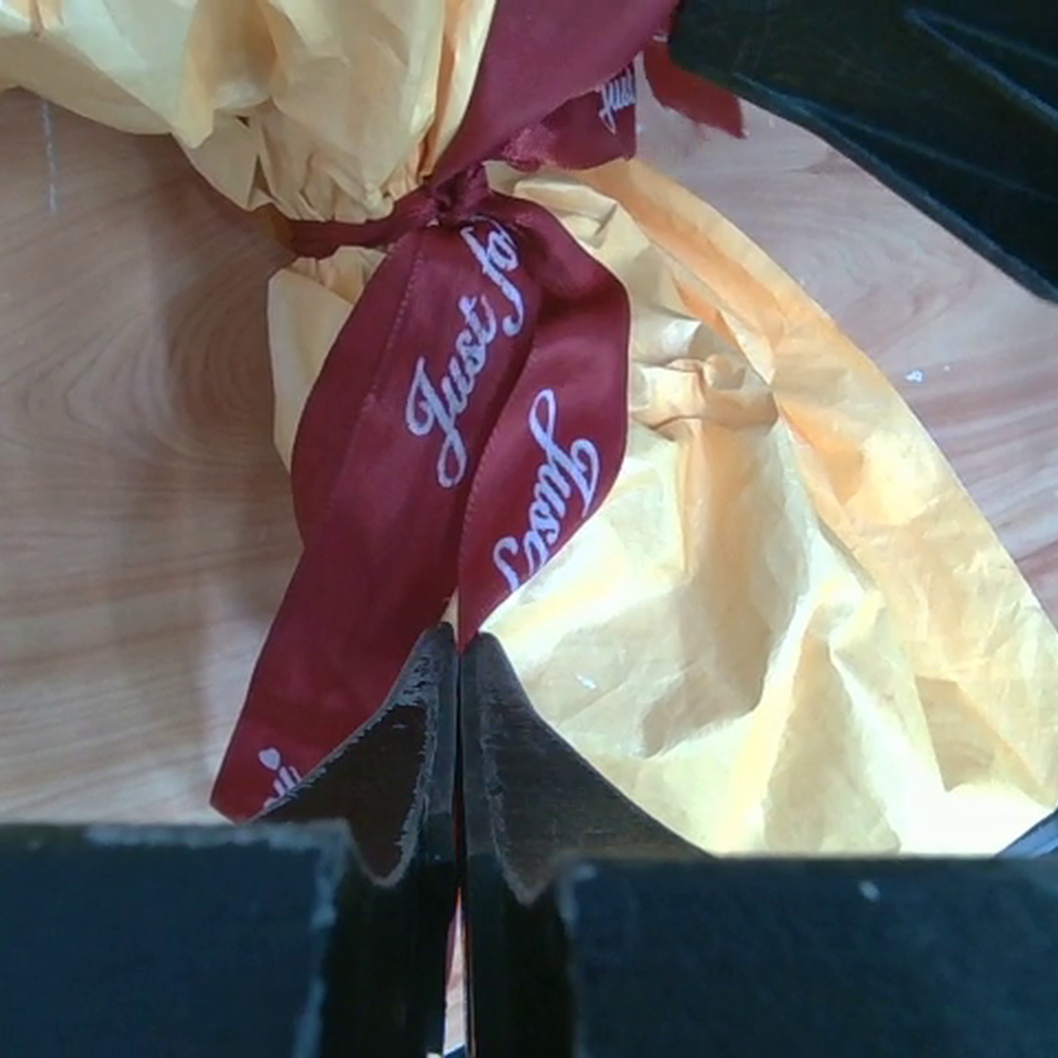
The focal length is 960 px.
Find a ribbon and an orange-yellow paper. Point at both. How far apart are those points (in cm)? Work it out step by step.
Ribbon: at (461, 430), depth ≈ 14.3 cm
Orange-yellow paper: at (779, 638), depth ≈ 15.4 cm
Difference across the image ≈ 6.1 cm
Depth difference = 15.4 - 14.3 = 1.1 cm
Distance = √(difference across the image² + depth difference²) = √(6.1² + 1.1²) = 6.2 cm
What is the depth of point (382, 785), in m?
0.086
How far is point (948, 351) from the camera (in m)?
0.299
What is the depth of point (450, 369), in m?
0.143
